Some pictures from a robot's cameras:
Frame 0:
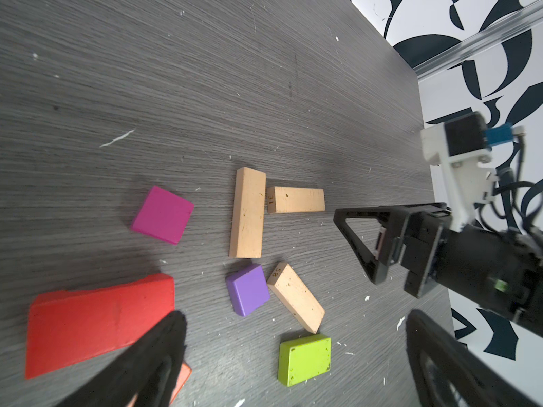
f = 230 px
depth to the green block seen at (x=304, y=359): 0.22 meters
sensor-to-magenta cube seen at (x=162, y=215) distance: 0.16 meters
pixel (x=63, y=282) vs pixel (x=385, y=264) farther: Pixel (x=385, y=264)
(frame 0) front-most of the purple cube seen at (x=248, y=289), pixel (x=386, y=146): The purple cube seen at (x=248, y=289)
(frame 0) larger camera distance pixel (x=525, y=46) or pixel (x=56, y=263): Pixel (x=525, y=46)
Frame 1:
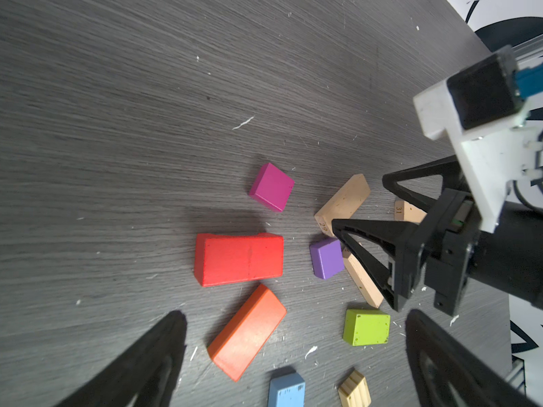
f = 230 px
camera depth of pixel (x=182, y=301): 0.18 meters
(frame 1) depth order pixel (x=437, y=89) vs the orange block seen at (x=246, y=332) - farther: The orange block seen at (x=246, y=332)
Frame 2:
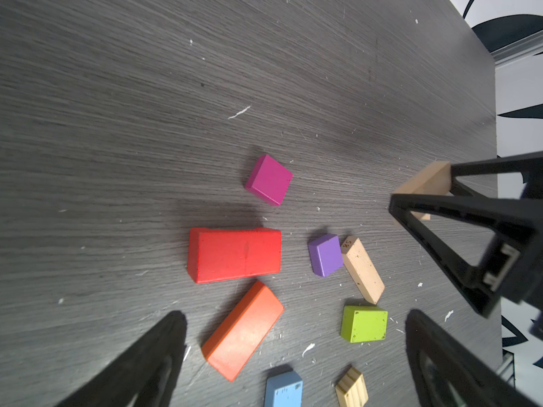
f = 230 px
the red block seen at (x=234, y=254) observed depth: 0.16 meters
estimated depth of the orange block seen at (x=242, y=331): 0.17 meters
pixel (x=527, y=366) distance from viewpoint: 0.50 meters
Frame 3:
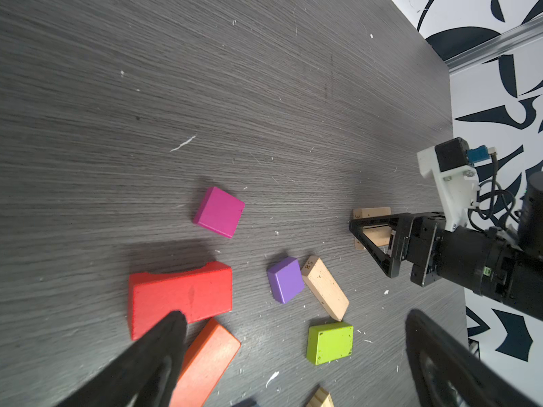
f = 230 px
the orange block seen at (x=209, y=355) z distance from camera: 0.18 meters
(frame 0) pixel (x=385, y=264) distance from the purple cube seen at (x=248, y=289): 0.11 meters
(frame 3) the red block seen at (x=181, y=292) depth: 0.15 meters
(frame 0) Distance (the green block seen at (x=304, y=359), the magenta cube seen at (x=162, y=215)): 0.18 meters
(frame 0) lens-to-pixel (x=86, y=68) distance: 0.16 meters
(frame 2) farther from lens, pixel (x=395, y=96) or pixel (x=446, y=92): Pixel (x=446, y=92)
